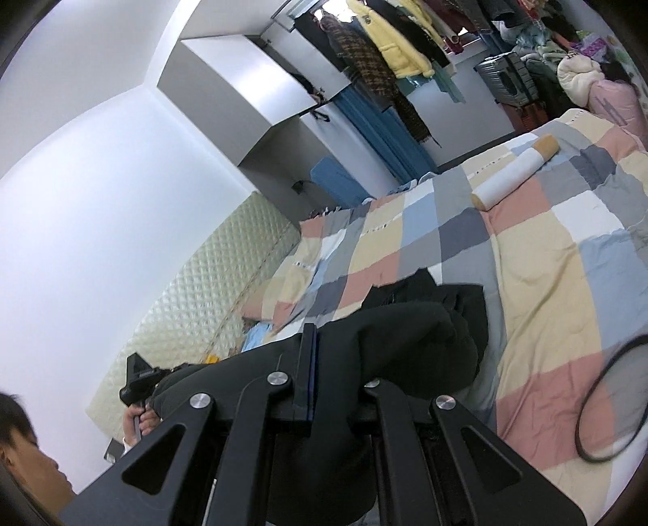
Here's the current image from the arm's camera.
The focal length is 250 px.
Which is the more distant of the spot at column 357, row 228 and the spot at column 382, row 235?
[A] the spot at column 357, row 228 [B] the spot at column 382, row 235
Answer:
[A]
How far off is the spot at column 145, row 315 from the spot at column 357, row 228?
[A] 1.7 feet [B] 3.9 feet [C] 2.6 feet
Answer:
[B]
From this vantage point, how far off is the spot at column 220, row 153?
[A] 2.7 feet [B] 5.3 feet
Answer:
[B]
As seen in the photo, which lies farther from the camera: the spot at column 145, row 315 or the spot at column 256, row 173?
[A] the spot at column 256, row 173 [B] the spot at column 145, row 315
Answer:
[A]
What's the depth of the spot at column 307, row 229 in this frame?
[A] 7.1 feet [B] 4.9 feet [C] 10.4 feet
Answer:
[B]
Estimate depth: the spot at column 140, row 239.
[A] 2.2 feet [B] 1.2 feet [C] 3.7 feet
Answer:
[C]
